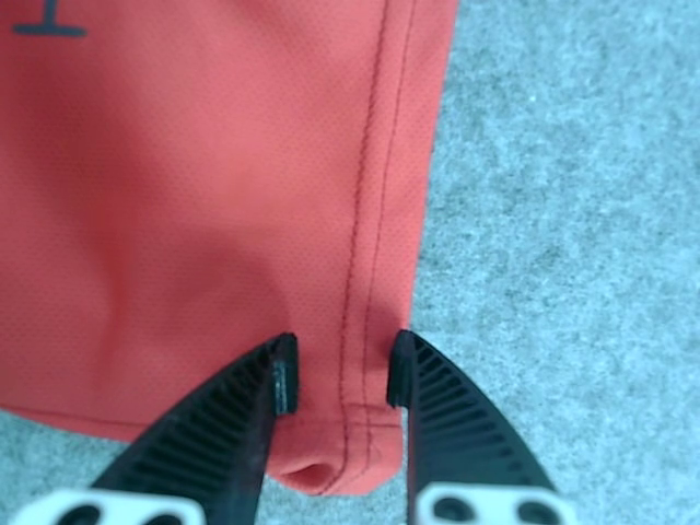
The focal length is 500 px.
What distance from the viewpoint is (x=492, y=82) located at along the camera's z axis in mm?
132

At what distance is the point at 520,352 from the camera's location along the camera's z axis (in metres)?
0.14

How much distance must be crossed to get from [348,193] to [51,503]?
8.4 cm

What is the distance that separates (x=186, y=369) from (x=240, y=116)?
6.3cm

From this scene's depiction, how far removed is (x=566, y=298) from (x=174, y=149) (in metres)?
0.11

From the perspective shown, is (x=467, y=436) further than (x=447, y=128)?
No

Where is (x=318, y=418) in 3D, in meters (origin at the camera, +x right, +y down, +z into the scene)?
(-0.006, 0.041, 0.127)

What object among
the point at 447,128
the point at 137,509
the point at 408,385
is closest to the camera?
the point at 137,509

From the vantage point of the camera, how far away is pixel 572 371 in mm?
139

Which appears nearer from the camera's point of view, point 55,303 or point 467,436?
point 467,436

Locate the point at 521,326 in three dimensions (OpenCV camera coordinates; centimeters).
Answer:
(4.9, 1.9, 13.8)

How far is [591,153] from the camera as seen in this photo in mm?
135

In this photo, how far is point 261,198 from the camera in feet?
0.40

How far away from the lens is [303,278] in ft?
0.41

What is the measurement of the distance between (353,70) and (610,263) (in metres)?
0.09

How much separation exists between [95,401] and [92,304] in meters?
0.03

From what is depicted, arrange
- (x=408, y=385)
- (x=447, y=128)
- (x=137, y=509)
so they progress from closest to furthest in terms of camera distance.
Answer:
1. (x=137, y=509)
2. (x=408, y=385)
3. (x=447, y=128)

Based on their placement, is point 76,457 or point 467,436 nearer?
point 467,436

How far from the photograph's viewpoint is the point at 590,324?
13.9cm

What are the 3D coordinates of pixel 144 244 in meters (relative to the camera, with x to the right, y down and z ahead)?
(-0.048, -0.003, 0.120)

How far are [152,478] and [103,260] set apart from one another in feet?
0.20

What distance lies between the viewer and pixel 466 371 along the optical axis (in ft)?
0.45

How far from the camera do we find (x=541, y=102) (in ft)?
0.44
